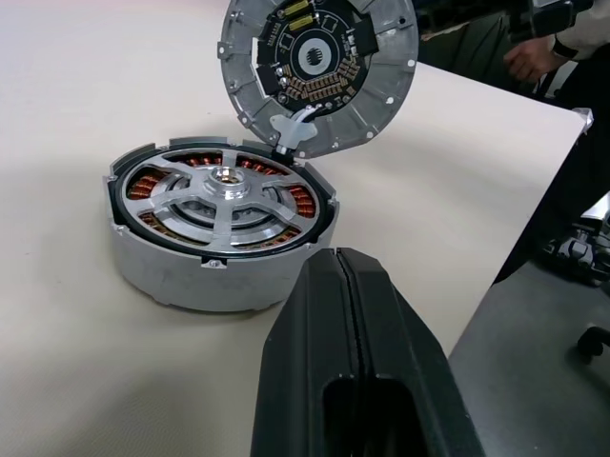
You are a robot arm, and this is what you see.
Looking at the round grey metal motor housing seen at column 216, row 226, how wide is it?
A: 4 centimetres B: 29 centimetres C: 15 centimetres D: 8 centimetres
D
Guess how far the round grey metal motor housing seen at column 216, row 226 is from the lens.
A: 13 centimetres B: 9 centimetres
A
